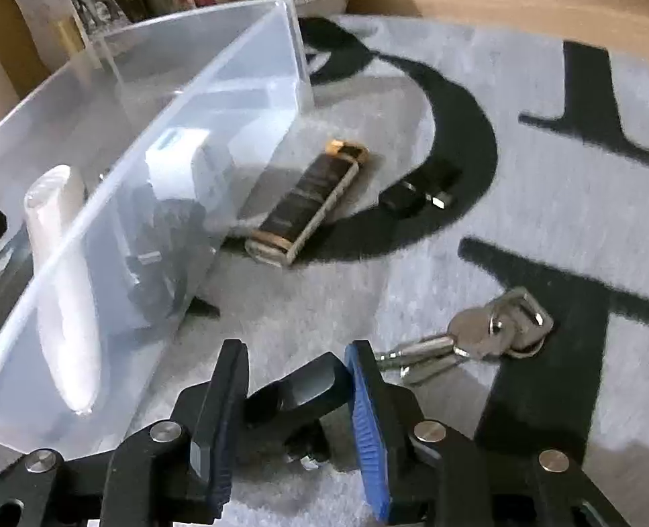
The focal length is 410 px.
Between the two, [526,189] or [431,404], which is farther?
[526,189]

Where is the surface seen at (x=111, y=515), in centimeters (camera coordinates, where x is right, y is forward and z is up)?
(-3.2, 5.0, -4.0)

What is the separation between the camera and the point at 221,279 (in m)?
0.180

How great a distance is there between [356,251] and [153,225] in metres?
0.085

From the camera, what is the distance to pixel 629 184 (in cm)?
17.7

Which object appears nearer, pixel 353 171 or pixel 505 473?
pixel 505 473

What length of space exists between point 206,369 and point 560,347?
0.135m

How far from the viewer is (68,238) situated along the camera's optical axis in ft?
0.335

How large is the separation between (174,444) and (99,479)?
0.057ft

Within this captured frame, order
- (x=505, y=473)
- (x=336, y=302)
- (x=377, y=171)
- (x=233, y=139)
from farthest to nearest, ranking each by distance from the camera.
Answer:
(x=377, y=171), (x=233, y=139), (x=336, y=302), (x=505, y=473)

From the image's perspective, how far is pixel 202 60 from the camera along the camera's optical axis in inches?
9.92

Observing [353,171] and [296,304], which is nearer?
[296,304]

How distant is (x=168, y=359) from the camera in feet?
0.517

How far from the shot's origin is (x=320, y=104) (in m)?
0.258

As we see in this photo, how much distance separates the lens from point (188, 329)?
0.543 ft

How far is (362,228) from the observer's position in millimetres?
186

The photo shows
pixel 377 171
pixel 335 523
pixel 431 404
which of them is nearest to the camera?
pixel 335 523

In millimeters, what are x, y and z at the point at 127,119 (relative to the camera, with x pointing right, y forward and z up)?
(-158, 293, 117)

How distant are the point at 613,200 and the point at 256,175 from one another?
19.0 cm

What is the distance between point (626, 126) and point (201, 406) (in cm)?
28.0

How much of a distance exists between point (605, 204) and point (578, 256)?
42 mm

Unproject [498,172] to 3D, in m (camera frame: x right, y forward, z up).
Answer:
(0.090, 0.197, 0.046)

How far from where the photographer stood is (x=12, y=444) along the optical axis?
0.084 m
